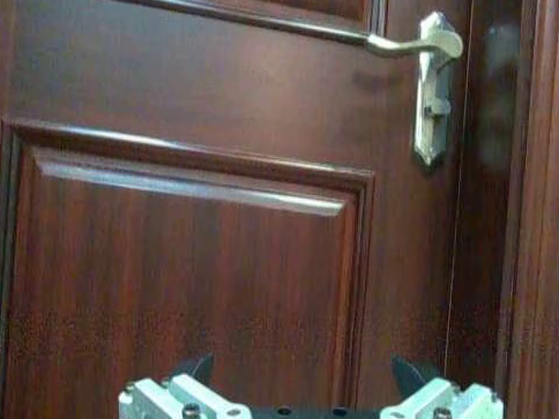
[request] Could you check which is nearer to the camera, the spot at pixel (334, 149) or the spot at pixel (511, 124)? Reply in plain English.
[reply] Of the spot at pixel (334, 149) and the spot at pixel (511, 124), the lower depth value goes to the spot at pixel (511, 124).
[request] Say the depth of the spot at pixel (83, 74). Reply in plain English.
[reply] From the viewpoint of this photo, the spot at pixel (83, 74) is 46.3 centimeters away.
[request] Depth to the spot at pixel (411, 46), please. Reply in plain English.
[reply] The estimated depth of the spot at pixel (411, 46) from the camera is 45.0 centimeters.
